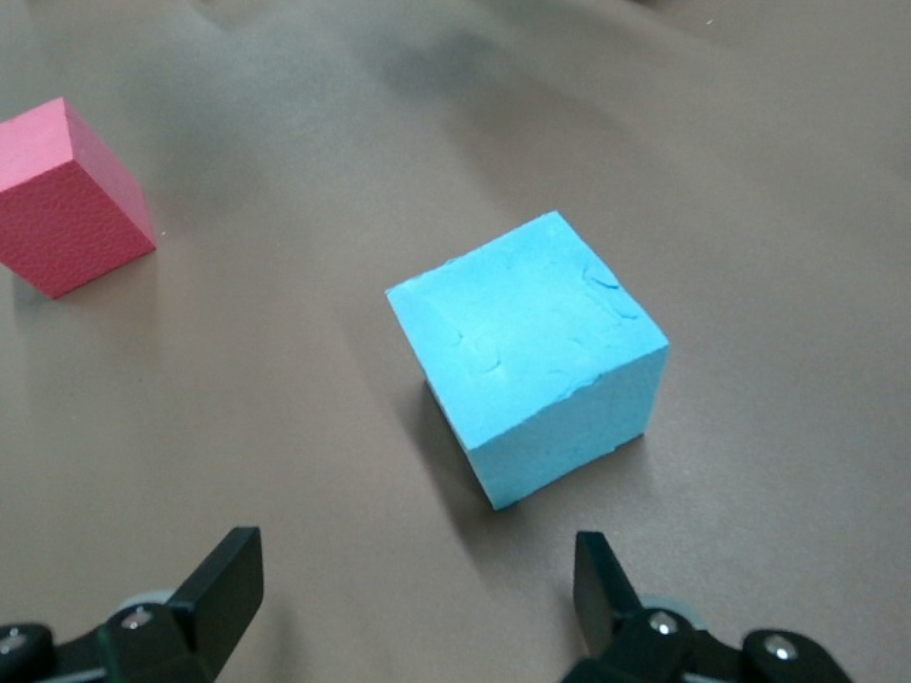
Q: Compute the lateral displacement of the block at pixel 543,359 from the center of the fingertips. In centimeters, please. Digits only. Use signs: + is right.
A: 3.3
